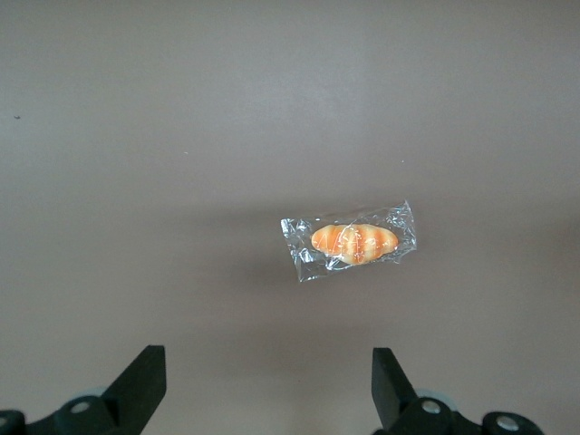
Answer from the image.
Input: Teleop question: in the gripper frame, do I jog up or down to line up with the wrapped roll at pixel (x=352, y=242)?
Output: down
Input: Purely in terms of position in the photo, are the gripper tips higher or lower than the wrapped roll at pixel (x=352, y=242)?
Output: lower
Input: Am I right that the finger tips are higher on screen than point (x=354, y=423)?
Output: yes
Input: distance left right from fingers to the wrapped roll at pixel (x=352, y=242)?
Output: right: 10.4cm
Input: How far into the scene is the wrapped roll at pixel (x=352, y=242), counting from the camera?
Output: 53.1cm
